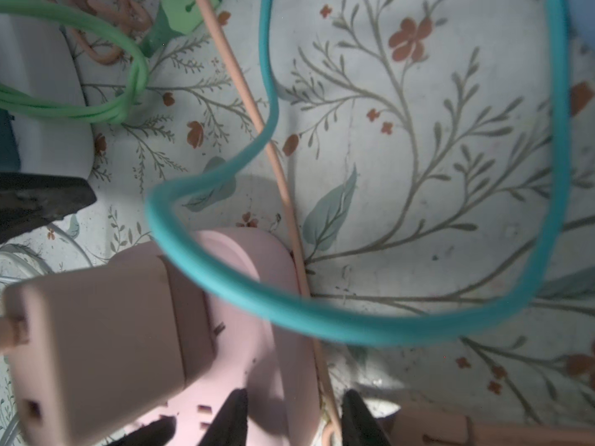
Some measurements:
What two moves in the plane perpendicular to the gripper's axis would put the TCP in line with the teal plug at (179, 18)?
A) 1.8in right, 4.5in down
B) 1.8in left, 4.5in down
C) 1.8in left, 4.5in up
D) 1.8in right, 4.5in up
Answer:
C
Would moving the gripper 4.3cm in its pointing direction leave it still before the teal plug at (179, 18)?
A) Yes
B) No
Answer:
A
